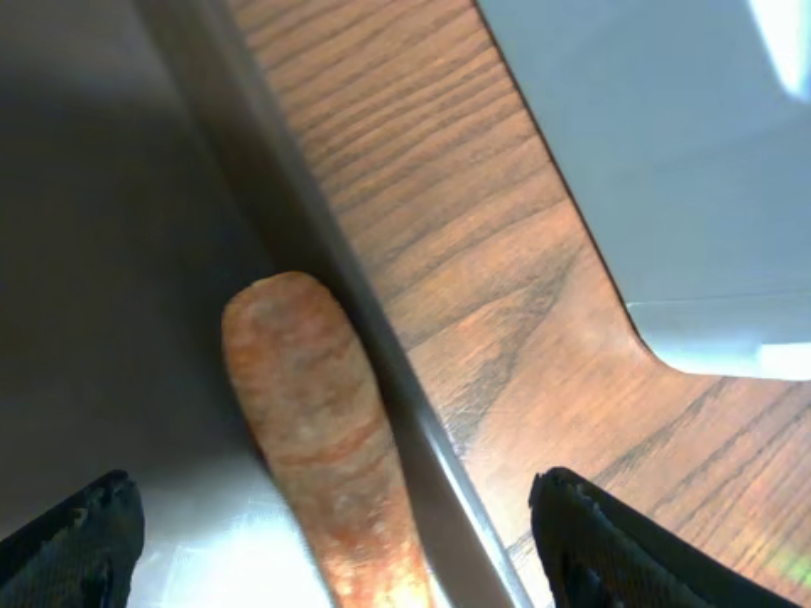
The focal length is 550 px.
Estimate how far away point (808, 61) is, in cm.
9.6
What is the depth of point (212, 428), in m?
0.12
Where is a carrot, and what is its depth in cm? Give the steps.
Position in the image: (301, 374)
Endpoints: (271, 472), (387, 425)
Apparent size = √((387 − 271)² + (472 − 425)²) = 125 px
True size ≈ 2.5 cm
Distance from the camera = focal length × true size ÷ apparent size = 550 × 2.5 ÷ 125 = 11.0 cm
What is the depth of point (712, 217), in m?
0.12
